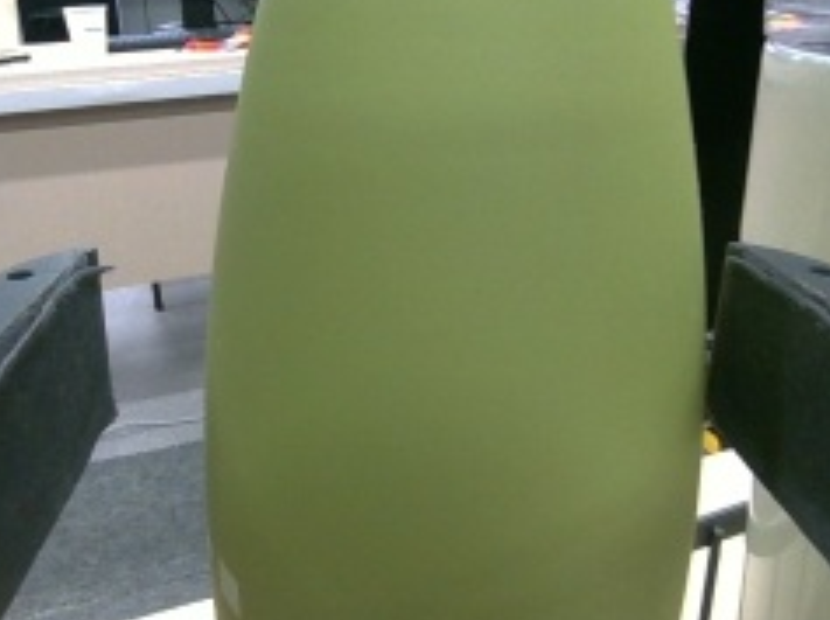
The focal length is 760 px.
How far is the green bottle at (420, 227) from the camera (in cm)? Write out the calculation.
True span ≈ 5.2 cm
Edge pixels: (222, 227), (698, 227)
Span in pixels = 698 - 222 = 476 px
Depth = focal length × true span / span in pixels = 760 × 5.2 / 476 = 8.3 cm
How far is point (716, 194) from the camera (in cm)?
142.9
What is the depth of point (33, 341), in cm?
8.0
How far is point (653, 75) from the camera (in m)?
0.080
